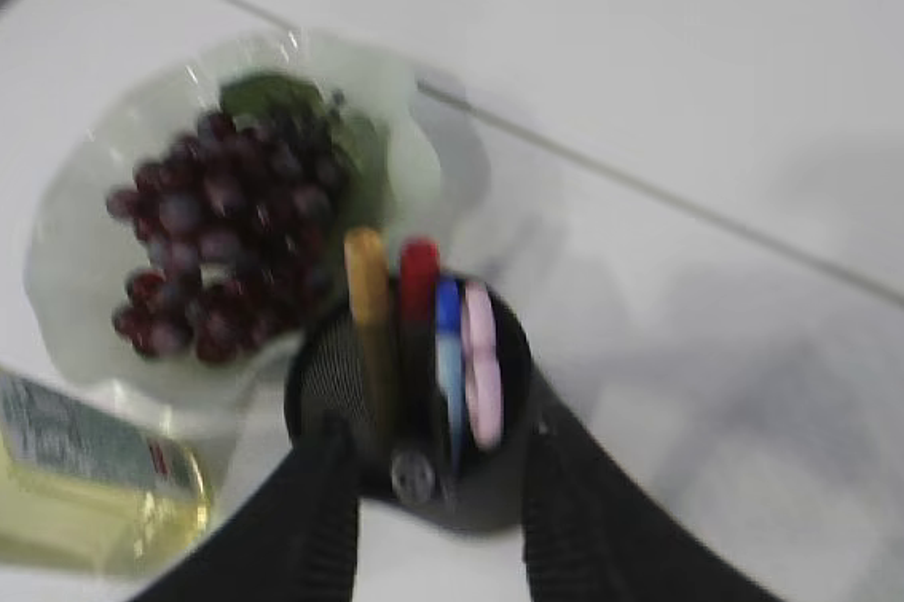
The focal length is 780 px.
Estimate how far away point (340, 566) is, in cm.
10.2
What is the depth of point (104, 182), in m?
0.433
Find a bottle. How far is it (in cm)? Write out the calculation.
Location: (45, 481)
Edges: (56, 567), (73, 399)
Size in the image = √((73 - 56)² + (567 - 399)²) = 169 px
Actual size ≈ 6.5 cm
Depth = focal length · actual size / size in the image = 780 · 6.5 / 169 = 30.0 cm
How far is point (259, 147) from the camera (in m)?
0.399
